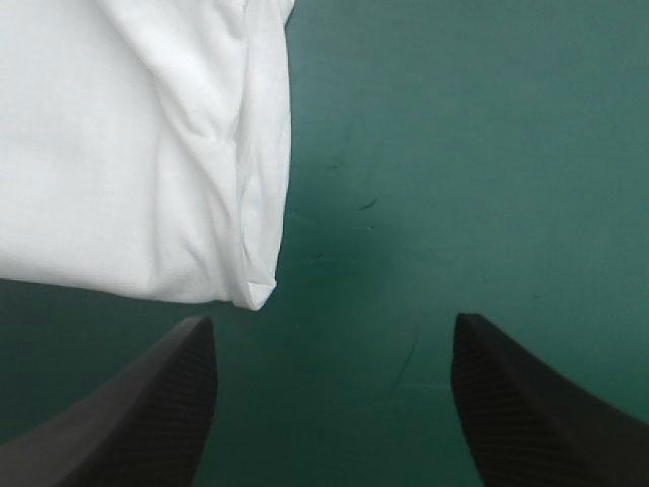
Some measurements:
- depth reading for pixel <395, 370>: 0.229 metres
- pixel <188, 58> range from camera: 0.200 metres
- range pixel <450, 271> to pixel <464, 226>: 0.021 metres
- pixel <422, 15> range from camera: 0.218 metres
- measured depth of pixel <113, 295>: 0.219 metres
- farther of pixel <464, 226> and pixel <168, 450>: pixel <464, 226>
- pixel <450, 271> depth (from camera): 0.227 metres
